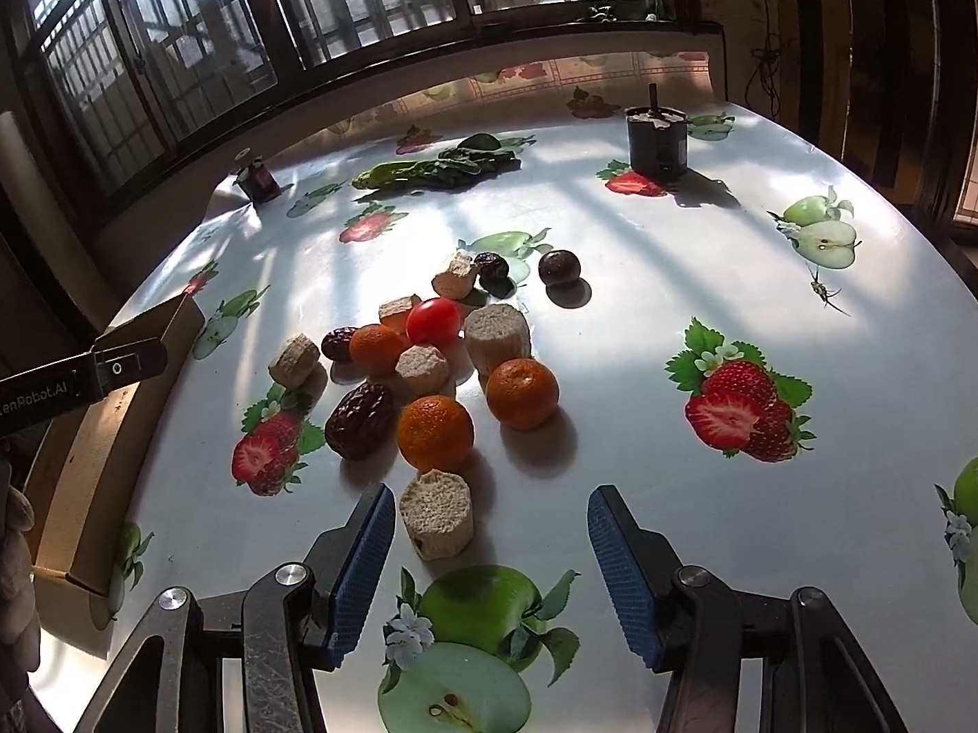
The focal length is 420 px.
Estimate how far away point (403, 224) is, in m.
0.37
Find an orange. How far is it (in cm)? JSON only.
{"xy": [523, 392], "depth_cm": 18.6}
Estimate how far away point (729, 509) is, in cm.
15.0
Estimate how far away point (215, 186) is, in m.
1.21
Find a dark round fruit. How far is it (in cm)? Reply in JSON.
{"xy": [558, 267], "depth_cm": 25.1}
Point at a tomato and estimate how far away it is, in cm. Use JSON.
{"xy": [435, 320], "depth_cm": 23.4}
